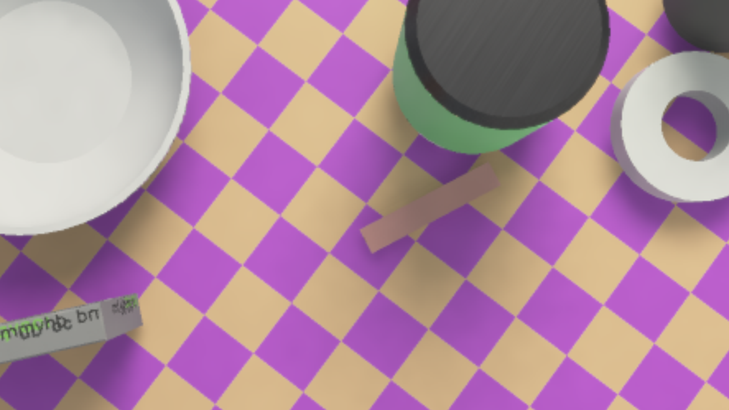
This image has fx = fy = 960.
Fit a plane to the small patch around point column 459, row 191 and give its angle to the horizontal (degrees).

~0 degrees

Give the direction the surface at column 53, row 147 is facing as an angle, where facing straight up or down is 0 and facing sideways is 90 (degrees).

~0 degrees

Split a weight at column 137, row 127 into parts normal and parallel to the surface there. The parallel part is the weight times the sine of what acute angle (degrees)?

~33 degrees

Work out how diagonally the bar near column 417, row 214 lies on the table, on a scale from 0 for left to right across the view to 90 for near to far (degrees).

~28 degrees

